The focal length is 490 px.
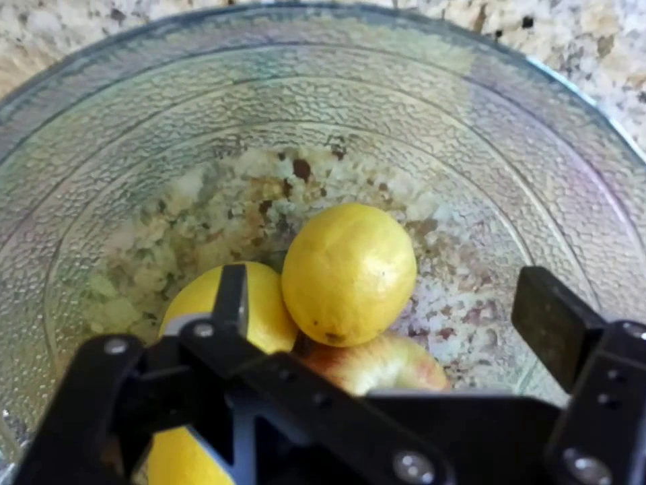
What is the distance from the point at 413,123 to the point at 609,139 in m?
0.07

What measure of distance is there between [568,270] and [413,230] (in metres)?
0.07

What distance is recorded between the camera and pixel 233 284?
138 millimetres

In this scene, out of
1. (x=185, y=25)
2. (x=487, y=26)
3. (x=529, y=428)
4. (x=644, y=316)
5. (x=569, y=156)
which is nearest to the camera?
(x=529, y=428)

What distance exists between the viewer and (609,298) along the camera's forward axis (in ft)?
0.67

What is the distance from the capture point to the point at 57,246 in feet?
0.64

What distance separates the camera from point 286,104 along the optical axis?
0.19 m

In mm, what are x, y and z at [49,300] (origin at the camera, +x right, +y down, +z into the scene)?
(-118, 25, 206)

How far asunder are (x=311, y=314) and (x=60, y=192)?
0.11 meters

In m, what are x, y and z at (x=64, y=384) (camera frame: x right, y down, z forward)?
(-0.050, 0.027, 0.092)

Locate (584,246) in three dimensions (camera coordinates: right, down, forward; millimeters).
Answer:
(102, 2, 200)

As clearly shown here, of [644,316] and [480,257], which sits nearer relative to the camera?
[644,316]

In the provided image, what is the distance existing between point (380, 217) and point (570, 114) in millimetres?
78

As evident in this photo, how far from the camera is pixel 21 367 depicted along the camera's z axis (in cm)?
20.5

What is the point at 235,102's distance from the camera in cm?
18.2

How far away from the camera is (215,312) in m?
0.12

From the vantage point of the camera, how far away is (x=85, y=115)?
154mm

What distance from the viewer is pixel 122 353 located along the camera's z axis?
0.335ft

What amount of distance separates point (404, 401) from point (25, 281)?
16.8 centimetres

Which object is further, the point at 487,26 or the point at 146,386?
the point at 487,26

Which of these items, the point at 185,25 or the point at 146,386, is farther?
the point at 185,25

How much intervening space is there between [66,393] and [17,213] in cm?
10.8

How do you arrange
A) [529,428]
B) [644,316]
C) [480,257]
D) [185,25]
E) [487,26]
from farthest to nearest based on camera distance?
[480,257] → [487,26] → [644,316] → [185,25] → [529,428]
